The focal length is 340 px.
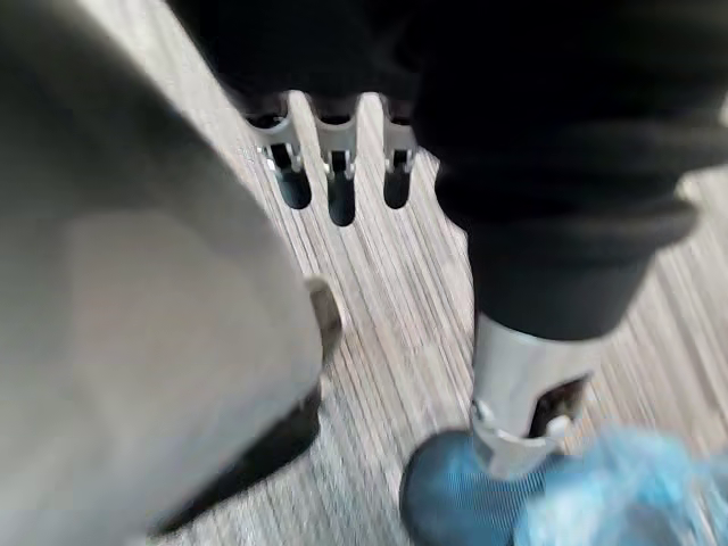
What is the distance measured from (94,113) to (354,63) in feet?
0.196

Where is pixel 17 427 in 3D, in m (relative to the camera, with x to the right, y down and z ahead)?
(-0.070, 0.028, 0.066)

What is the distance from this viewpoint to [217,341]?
0.309ft

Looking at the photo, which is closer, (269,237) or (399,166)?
(269,237)

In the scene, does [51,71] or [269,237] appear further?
[269,237]

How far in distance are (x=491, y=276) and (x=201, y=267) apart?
0.073m

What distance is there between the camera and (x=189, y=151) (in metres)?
0.092

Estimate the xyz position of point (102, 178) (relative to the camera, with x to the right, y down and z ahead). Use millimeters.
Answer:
(-61, -23, 77)

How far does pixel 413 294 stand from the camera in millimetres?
518

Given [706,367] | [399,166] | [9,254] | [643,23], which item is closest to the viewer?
[643,23]

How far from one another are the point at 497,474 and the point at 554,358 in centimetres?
4.1

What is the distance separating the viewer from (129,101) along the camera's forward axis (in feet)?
0.268

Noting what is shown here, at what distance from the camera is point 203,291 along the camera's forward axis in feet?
0.300

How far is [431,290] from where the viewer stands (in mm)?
529

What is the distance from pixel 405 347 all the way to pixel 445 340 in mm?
66

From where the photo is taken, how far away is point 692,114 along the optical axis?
0.043 metres

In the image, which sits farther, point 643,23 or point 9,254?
point 9,254

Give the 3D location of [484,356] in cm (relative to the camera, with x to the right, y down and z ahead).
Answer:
(2.3, 1.6, 7.4)

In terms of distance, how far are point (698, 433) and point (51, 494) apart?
0.909 metres

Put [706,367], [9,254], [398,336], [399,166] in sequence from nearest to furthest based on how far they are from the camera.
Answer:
[9,254] → [399,166] → [398,336] → [706,367]

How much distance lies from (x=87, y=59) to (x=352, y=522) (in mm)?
496

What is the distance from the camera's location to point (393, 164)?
0.517 feet

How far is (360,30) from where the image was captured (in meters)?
0.055
